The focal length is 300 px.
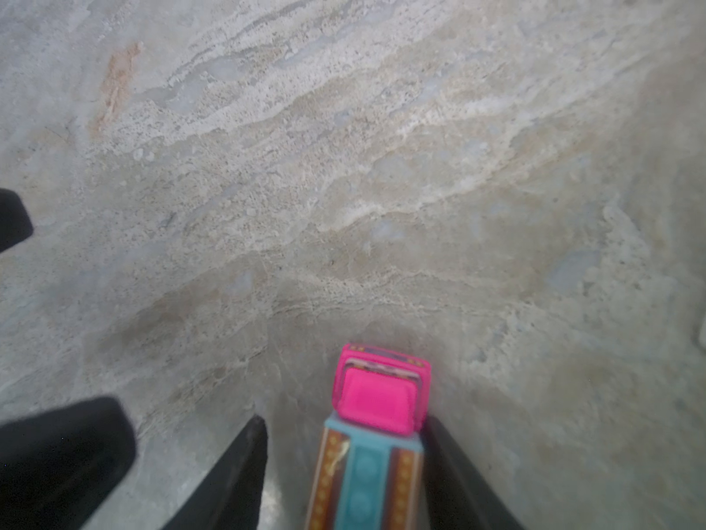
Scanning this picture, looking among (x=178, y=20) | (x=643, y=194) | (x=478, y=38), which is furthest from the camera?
(x=178, y=20)

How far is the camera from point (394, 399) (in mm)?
78

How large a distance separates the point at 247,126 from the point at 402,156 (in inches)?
2.91

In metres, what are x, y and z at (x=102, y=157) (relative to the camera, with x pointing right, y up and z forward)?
(-0.127, 0.051, 0.145)

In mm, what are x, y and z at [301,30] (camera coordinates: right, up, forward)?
(-26, 110, 148)

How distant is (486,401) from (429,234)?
57mm

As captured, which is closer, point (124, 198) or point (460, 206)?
point (460, 206)

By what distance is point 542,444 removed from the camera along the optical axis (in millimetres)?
95

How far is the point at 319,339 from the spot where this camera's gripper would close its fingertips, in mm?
31

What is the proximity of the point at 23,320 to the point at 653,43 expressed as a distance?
28.9 cm

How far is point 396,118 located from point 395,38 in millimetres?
41

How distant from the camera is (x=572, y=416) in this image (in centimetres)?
9.6

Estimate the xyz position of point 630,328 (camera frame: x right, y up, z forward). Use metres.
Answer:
(0.090, -0.019, 0.100)

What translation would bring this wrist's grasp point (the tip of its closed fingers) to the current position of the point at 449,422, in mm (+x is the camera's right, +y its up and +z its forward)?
(36, 1, 5)

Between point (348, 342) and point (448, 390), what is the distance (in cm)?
3.7

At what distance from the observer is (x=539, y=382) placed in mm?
99

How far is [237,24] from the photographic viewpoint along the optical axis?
0.507 feet

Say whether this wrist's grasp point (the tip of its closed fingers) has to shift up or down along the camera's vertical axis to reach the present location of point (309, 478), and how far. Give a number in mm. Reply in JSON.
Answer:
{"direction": "down", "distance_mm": 17}

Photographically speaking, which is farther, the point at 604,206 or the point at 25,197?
the point at 25,197

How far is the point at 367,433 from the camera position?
0.075 m

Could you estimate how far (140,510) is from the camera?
0.343 feet

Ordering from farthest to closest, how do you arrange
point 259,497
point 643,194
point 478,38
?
point 478,38 > point 643,194 > point 259,497

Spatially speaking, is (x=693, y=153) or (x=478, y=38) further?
(x=478, y=38)

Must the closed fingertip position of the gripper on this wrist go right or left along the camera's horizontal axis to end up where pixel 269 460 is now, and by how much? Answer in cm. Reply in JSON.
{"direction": "left", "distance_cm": 2.5}

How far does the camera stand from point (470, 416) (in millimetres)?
99

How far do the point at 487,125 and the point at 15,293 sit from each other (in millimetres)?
223

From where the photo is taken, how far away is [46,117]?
6.20 inches
